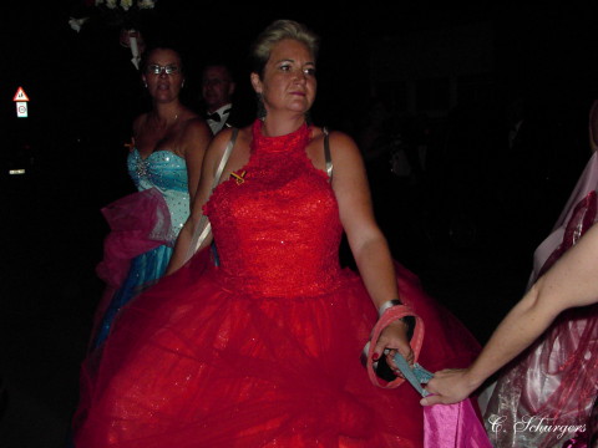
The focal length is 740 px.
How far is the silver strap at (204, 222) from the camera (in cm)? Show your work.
Edges: (233, 128), (194, 255)
Actual size ≈ 36.2 cm
Size in pixels = √((233 − 194)² + (255 − 128)²) = 133 px
Distance from the camera = focal length × actual size ÷ size in pixels = 740 × 36.2 ÷ 133 = 201.4 cm
